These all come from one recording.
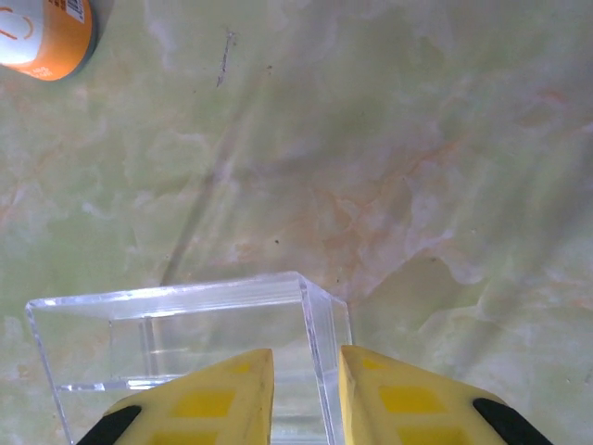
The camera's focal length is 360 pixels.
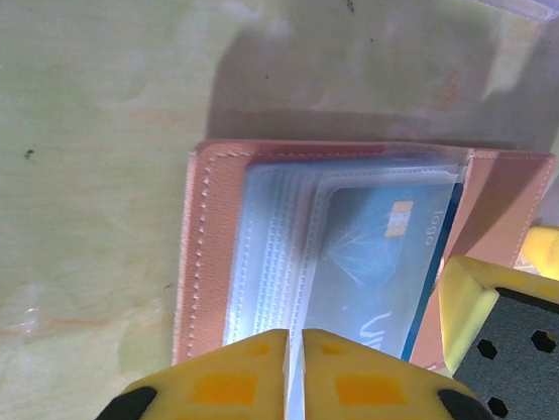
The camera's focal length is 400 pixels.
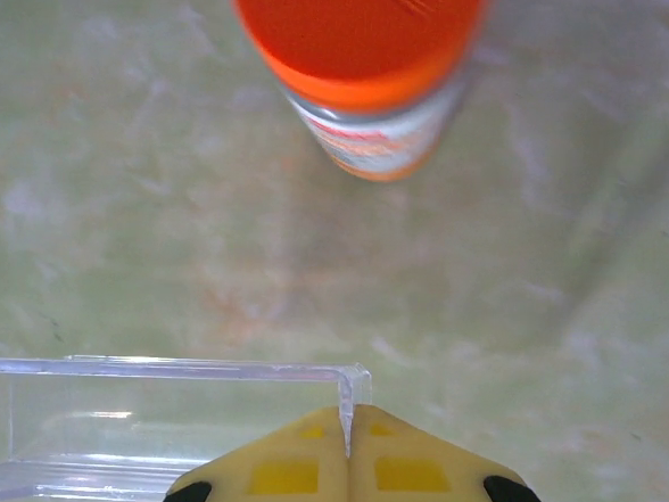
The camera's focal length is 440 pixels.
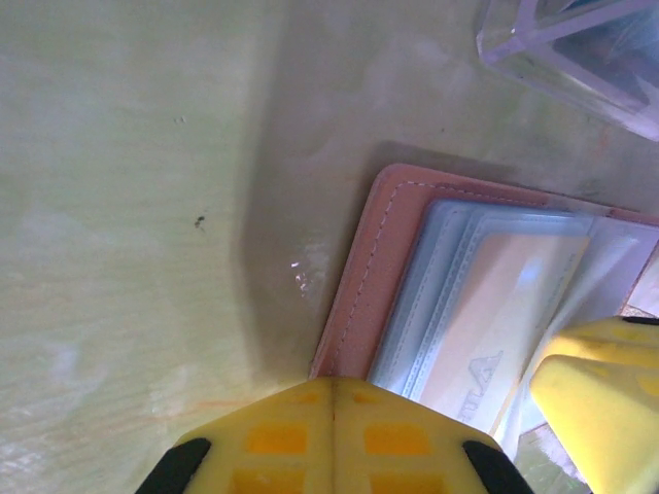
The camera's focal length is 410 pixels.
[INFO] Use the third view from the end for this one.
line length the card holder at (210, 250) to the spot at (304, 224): 1.0 in.
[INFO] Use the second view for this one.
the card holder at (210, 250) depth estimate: 3.9 in.
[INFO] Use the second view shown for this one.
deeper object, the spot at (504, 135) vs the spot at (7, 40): The spot at (504, 135).
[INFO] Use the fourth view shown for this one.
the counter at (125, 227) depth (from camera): 2.2 in.
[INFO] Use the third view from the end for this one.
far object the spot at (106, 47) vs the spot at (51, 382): The spot at (51, 382).
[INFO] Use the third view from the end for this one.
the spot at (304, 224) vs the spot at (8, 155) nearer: The spot at (8, 155).
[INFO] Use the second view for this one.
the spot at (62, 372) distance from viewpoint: 3.7 in.
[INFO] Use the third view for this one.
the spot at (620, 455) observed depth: 6.9 in.
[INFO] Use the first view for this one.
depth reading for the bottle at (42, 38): 6.5 in.
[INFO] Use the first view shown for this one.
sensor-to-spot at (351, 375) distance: 2.9 in.
